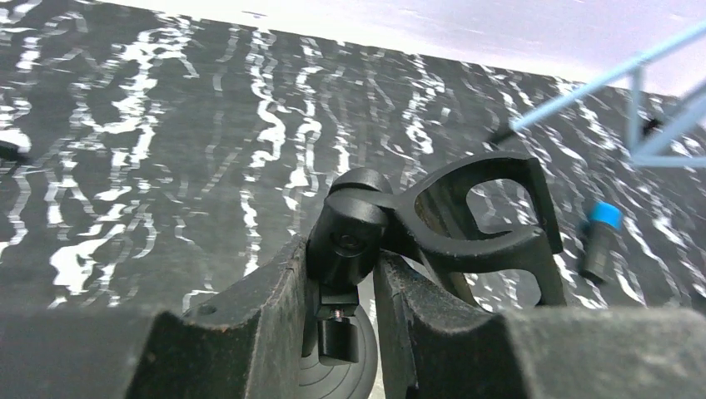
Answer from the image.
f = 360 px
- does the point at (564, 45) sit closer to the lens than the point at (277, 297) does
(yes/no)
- no
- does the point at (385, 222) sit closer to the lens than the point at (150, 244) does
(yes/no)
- yes
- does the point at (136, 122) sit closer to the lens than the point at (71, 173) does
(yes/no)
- no
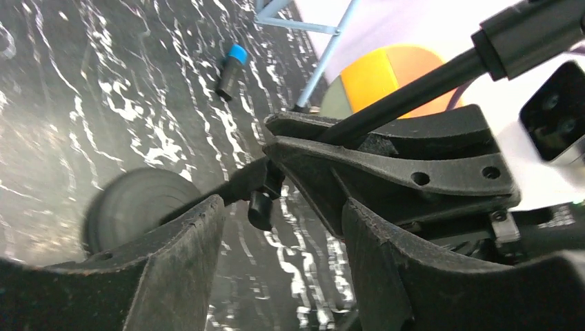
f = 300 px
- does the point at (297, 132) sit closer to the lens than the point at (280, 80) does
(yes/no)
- yes
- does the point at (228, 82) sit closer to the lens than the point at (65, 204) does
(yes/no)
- no
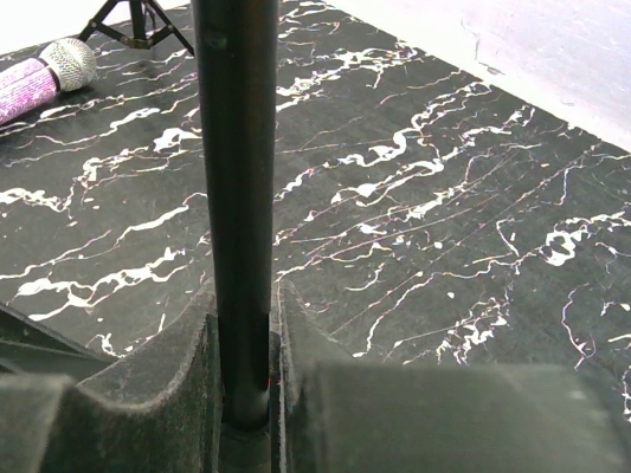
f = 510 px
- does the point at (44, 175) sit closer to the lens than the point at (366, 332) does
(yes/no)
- no
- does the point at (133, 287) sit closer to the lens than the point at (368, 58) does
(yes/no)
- yes
